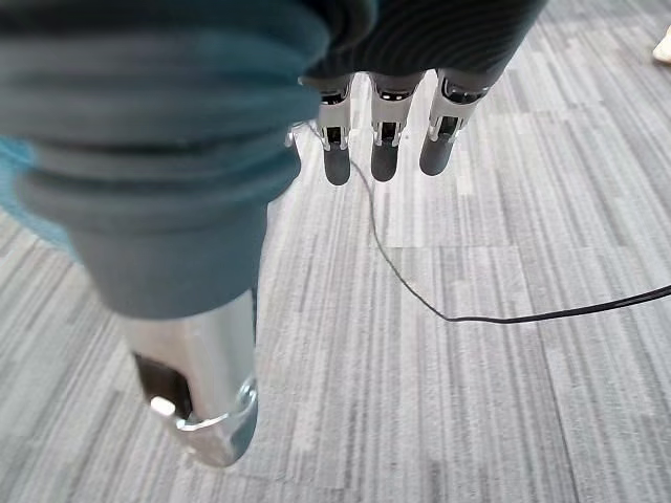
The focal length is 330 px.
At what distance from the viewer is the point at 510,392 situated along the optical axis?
0.53 m

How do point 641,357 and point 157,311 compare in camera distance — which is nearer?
point 157,311

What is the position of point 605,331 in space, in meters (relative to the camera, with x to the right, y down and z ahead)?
(0.467, 0.105, 0.540)

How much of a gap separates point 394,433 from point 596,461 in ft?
0.90

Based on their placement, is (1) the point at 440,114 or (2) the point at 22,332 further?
(2) the point at 22,332

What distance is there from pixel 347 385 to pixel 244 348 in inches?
19.95

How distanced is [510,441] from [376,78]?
557 mm

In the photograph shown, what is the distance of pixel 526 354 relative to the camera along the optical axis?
547mm

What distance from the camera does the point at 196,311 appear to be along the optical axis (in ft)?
0.24

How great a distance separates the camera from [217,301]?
7.4 cm

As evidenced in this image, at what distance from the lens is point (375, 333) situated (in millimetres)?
609

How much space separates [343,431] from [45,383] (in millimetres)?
612

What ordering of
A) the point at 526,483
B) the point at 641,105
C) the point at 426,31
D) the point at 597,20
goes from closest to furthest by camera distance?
the point at 426,31, the point at 526,483, the point at 641,105, the point at 597,20

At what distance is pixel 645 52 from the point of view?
1.02 meters

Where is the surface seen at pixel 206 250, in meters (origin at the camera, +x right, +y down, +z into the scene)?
(-0.022, -0.003, 0.064)

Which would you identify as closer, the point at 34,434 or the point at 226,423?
the point at 226,423

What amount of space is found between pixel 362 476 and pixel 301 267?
391mm

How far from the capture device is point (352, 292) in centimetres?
65.8

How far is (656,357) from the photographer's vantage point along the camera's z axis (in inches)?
20.61

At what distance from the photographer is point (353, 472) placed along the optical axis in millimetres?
507

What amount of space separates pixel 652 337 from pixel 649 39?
3.818 feet

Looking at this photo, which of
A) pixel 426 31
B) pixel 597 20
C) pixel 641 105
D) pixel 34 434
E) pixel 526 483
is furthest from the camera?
pixel 597 20

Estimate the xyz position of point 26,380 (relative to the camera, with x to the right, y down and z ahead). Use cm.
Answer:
(-60.7, 23.5, 68.4)
